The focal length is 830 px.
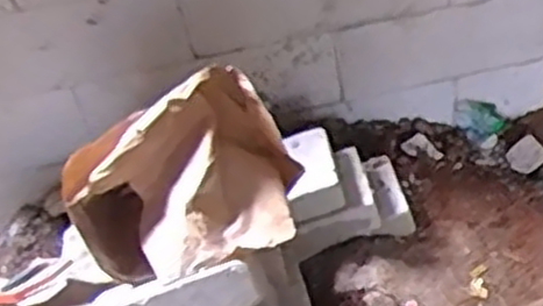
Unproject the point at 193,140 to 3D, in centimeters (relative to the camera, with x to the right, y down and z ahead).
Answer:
(-12.4, -2.0, 139.2)

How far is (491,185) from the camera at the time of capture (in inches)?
76.33

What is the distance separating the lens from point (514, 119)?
2086 millimetres

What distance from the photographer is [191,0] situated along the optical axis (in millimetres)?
1778

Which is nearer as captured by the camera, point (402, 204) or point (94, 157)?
point (94, 157)

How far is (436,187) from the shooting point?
1.91m

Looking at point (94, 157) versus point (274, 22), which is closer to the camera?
point (94, 157)

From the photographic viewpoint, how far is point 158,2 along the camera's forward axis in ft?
5.80

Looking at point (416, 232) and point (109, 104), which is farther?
point (109, 104)

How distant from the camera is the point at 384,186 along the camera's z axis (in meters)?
1.80

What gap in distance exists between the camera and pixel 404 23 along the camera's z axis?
1861mm

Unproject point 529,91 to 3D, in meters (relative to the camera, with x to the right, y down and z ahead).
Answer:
(0.646, -0.158, 2.045)

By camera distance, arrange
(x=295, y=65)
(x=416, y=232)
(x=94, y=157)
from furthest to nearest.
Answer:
1. (x=295, y=65)
2. (x=416, y=232)
3. (x=94, y=157)

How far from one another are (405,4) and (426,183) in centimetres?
40.7

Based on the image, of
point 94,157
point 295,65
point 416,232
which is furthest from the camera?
point 295,65

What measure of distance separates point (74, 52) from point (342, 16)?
0.56 metres

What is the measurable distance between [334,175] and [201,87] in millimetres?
394

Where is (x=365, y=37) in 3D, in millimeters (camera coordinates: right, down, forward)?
(212, -257, 1879)

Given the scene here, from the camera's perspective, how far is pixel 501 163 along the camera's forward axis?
2.00 meters

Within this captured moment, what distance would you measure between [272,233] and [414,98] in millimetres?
800

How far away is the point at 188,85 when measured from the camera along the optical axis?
1362 millimetres

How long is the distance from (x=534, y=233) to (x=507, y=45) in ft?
1.47

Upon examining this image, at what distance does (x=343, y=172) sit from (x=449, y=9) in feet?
1.65
